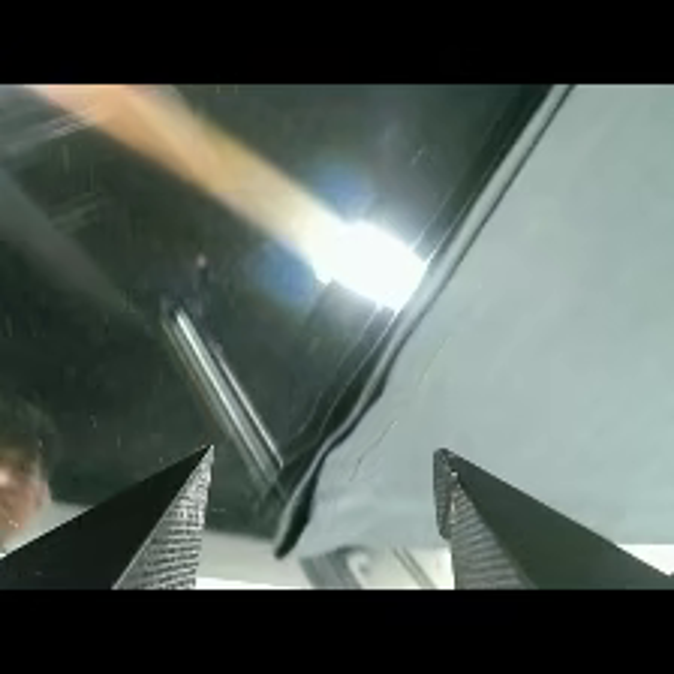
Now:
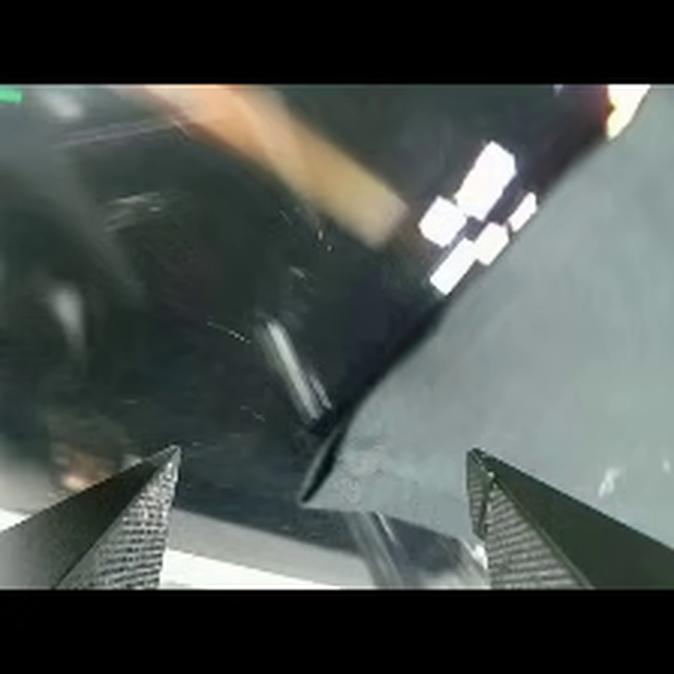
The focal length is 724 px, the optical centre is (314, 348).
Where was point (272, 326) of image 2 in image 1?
moved
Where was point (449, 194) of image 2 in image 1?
moved
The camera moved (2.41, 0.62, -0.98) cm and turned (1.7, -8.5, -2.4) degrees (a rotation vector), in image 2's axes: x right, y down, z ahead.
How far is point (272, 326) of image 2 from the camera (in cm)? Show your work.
Same point in image 1: it moved, so can't triangulate
Depth by eye ≈ 21.1 cm
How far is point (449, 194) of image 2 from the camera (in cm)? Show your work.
Same point in image 1: it moved, so can't triangulate
Depth by eye ≈ 20.3 cm
